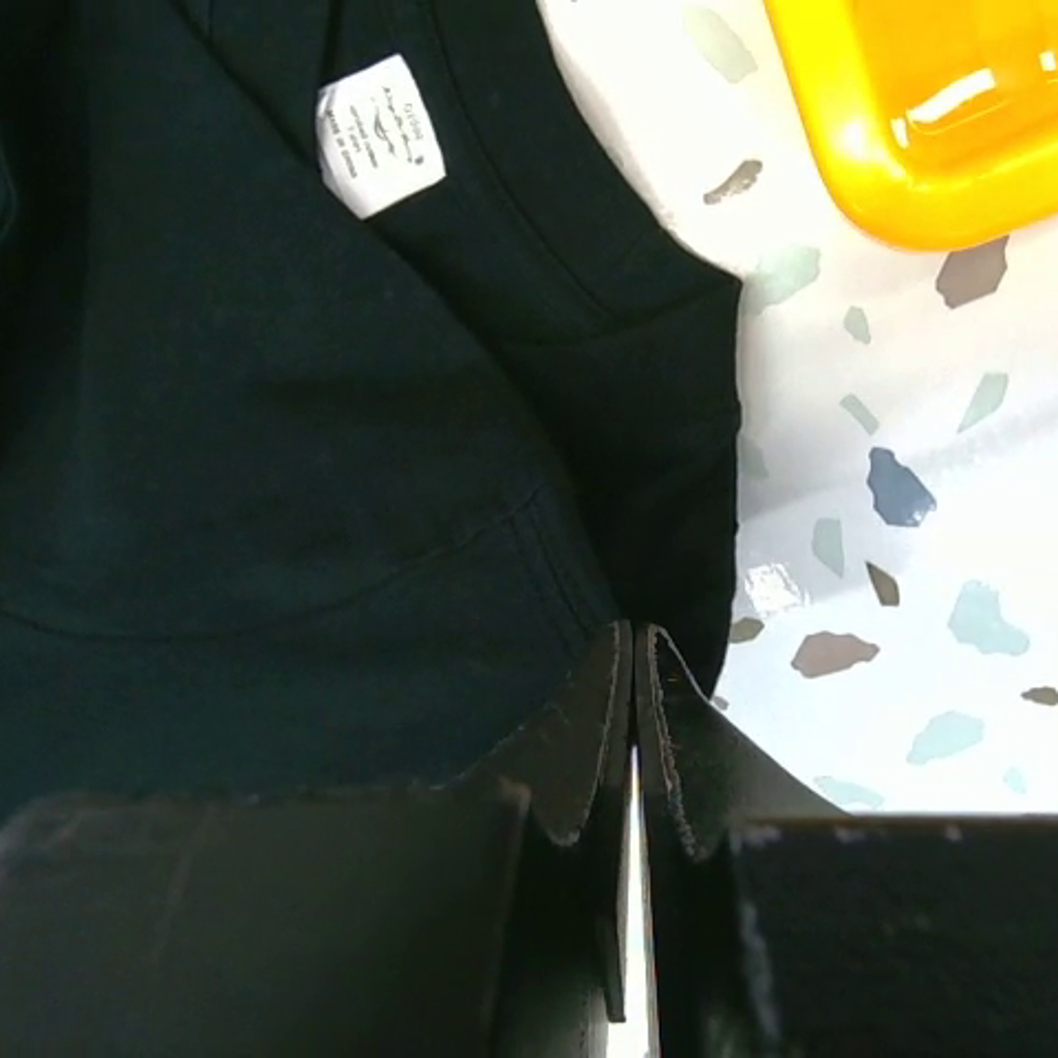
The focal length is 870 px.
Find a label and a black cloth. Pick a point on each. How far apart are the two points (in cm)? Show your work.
Label: at (382, 155), depth: about 20.1 cm
Black cloth: at (298, 483), depth: about 22.6 cm
Offset in the image plane: about 8.0 cm
Depth offset = 22.6 - 20.1 = 2.5 cm
Distance = sqrt(offset in the image plane^2 + depth offset^2) = sqrt(8.0^2 + 2.5^2) = 8.4 cm
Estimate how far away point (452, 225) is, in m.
0.20
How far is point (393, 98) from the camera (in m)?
0.20
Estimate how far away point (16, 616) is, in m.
0.26
